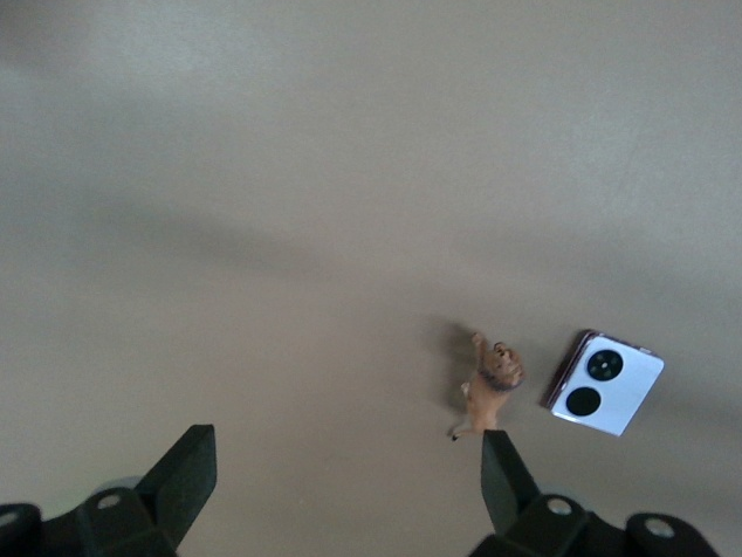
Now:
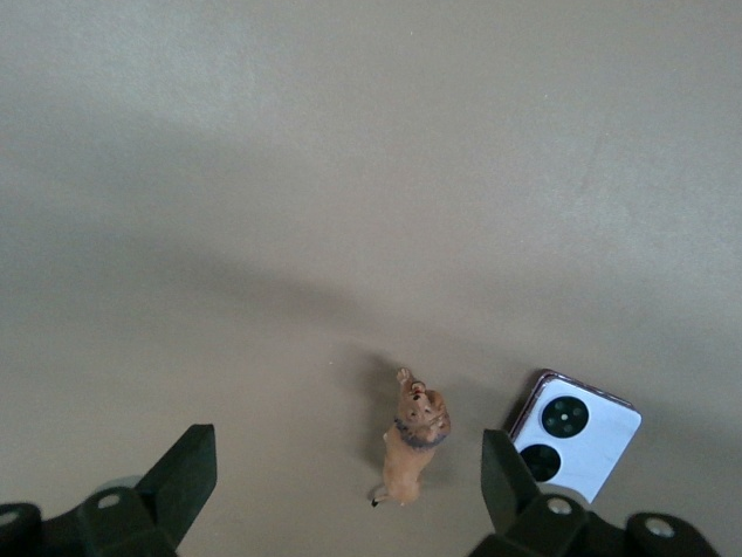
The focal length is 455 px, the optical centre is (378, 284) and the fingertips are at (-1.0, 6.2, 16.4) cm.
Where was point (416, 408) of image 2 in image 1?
[501, 362]
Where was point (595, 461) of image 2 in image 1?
[627, 398]
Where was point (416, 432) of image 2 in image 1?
[503, 379]
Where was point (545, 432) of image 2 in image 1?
[590, 377]
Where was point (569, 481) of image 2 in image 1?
[606, 414]
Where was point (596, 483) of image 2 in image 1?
[628, 415]
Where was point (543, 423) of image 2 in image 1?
[588, 370]
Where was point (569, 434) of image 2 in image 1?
[608, 378]
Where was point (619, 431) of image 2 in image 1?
[647, 374]
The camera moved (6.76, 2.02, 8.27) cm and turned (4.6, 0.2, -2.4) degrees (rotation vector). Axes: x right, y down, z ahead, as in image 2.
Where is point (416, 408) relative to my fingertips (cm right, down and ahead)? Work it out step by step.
Same point in image 1: (501, 362)
Lens distortion: small
Corrected for the turn = (501, 362) rotated by (-4.6, -0.2, 2.4) degrees = (497, 405)
Disparity in x = 497 − 416 = 81 px
Pixels from centre = 497 − 378 = 119 px
Depth = (focal length × move right − pixels from centre × move ahead) / disparity = (455 × 6.76 − 119 × 8.27) / 81 = (3075.8 − 984.13) / 81 = 2091.67 / 81 = 25.8 cm
Right of the camera = (x − centre x) × depth / focal length = (416 − 378) × 25.8 / 455 = 2.2 cm
Down from the camera = (y − centre y) × depth / focal length = (408 − 284) × 25.8 / 455 = 7.0 cm
From the fingertips = (right, down, depth) − fingertips = (2.2, 7.0, 25.8) − (-1.0, 6.2, 16.4) = (3.2, 0.8, 9.4) cm
Between the fingers? no
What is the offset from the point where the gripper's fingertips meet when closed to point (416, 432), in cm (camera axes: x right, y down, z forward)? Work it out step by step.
Same point in image 1: (503, 379)
Lens distortion: small
Corrected for the turn = (503, 379) rotated by (-4.6, -0.2, 2.4) degrees = (499, 423)
Disparity in x = 499 − 416 = 83 px
Pixels from centre = 499 − 378 = 121 px
Depth = (focal length × move right − pixels from centre × move ahead) / disparity = (455 × 6.76 − 121 × 8.27) / 83 = (3075.8 − 1000.67) / 83 = 2075.13 / 83 = 25.0 cm
Right of the camera = (x − centre x) × depth / focal length = (416 − 378) × 25.0 / 455 = 2.1 cm
Down from the camera = (y − centre y) × depth / focal length = (432 − 284) × 25.0 / 455 = 8.1 cm
From the fingertips = (right, down, depth) − fingertips = (2.1, 8.1, 25.0) − (-1.0, 6.2, 16.4) = (3.1, 1.9, 8.6) cm
Between the fingers? no
